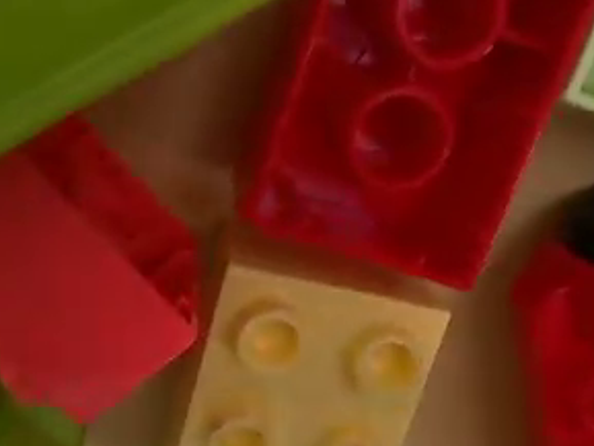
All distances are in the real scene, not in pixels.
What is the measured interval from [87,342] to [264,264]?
0.027 meters

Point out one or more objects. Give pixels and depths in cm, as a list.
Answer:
- yellow two-by-two block (305,399): 11.8 cm
- red block (436,27): 9.9 cm

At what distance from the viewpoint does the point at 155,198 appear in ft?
0.383

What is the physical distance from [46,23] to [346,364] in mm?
63

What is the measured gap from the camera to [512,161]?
0.333 feet

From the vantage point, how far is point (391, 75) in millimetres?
101

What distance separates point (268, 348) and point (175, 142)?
3.3 centimetres

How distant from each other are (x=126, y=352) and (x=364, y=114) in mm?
42

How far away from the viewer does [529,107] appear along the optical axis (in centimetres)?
9.9

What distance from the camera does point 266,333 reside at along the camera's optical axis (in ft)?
0.377

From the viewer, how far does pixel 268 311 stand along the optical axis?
11.1 centimetres

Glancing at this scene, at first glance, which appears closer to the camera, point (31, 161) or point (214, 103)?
point (31, 161)

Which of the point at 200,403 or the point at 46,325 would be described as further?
the point at 200,403

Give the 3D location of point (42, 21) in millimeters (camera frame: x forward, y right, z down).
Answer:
(84, -27, -21)

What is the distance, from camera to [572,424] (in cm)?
12.4

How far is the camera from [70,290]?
9.5 centimetres

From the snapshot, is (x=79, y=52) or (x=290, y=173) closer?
(x=79, y=52)

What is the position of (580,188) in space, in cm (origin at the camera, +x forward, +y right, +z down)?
(12.7, 4.4, -0.5)
